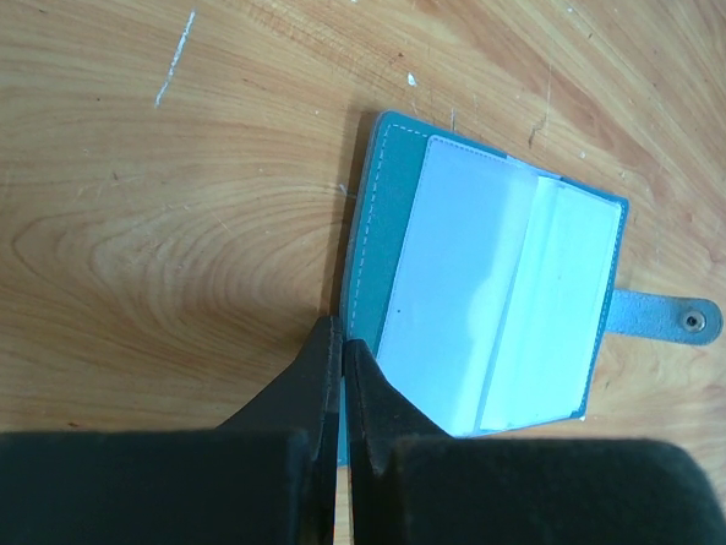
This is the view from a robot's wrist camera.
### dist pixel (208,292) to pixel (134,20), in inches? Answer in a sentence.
The vector from pixel (208,292) to pixel (134,20) has a length of 2.4 in.

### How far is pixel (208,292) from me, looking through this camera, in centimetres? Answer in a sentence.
From the viewpoint of this photo, pixel (208,292) is 12.7 cm away.

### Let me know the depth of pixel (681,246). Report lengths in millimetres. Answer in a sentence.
From the viewpoint of this photo, pixel (681,246) is 314 mm away.

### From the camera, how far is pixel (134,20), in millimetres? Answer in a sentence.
The distance from the camera to pixel (134,20) is 107 mm.

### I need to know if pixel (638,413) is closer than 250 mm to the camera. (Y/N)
N

